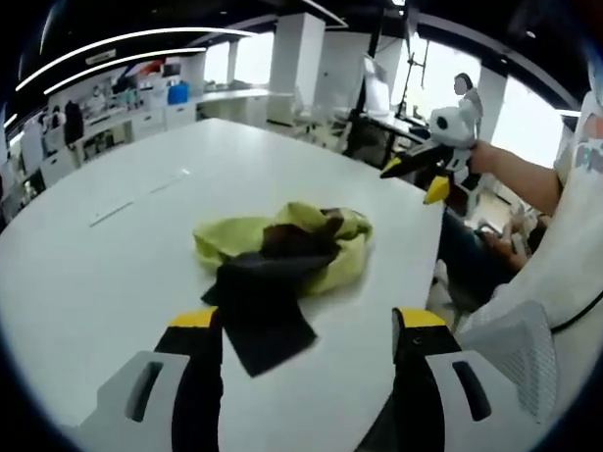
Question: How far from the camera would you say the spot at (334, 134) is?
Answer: 2435mm

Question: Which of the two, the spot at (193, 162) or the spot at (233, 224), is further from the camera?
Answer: the spot at (193, 162)

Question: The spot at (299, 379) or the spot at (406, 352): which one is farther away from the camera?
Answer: the spot at (299, 379)

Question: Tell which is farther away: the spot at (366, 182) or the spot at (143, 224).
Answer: the spot at (366, 182)

